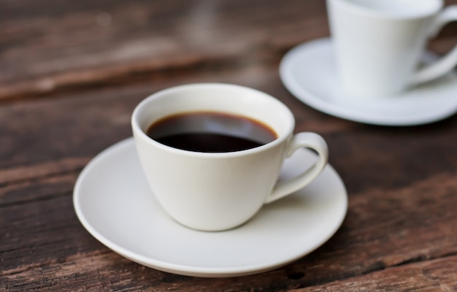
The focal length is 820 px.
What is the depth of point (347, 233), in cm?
47.1
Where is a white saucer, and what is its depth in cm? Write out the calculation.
Pixel: (193, 250)
Edge pixels: (75, 208), (336, 230)
Size in pixels = sqrt((336 - 75)^2 + (230 - 208)^2) = 262 px
Physical size: about 14.4 cm
Distance from the camera = focal length * physical size / size in pixels = 820 * 14.4 / 262 = 45.1 cm
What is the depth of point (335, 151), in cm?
55.2
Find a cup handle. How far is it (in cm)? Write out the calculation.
Pixel: (306, 174)
Edge pixels: (267, 203), (320, 136)
Size in pixels = sqrt((320 - 267)^2 + (203 - 136)^2) = 85 px
Physical size: about 4.8 cm
Distance from the camera = focal length * physical size / size in pixels = 820 * 4.8 / 85 = 46.3 cm
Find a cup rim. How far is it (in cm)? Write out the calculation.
Pixel: (205, 154)
Edge pixels: (131, 119), (294, 126)
Size in pixels = sqrt((294 - 131)^2 + (126 - 119)^2) = 163 px
Physical size: about 8.9 cm
Distance from the camera = focal length * physical size / size in pixels = 820 * 8.9 / 163 = 44.8 cm
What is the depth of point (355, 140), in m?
0.566
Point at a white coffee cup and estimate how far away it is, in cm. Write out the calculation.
Pixel: (220, 172)
Edge pixels: (139, 153), (325, 162)
Size in pixels = sqrt((325 - 139)^2 + (162 - 153)^2) = 186 px
Physical size: about 10.2 cm
Distance from the camera = focal length * physical size / size in pixels = 820 * 10.2 / 186 = 45.0 cm
